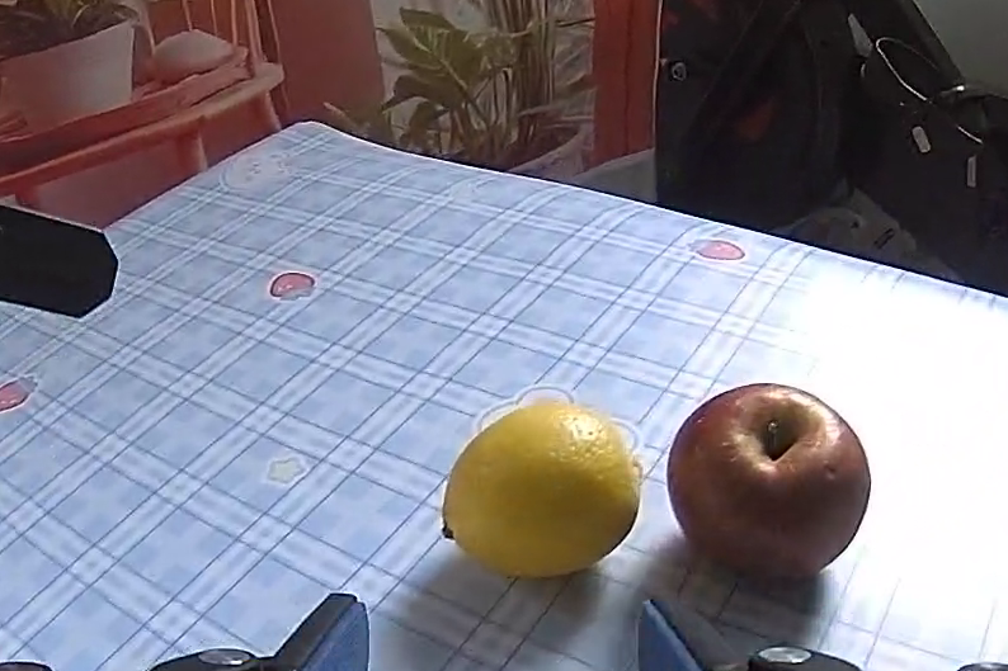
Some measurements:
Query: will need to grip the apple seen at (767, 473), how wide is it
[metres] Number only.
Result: 0.064
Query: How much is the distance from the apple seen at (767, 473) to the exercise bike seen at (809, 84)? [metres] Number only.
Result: 0.959
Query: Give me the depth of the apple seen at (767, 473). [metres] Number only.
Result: 0.273
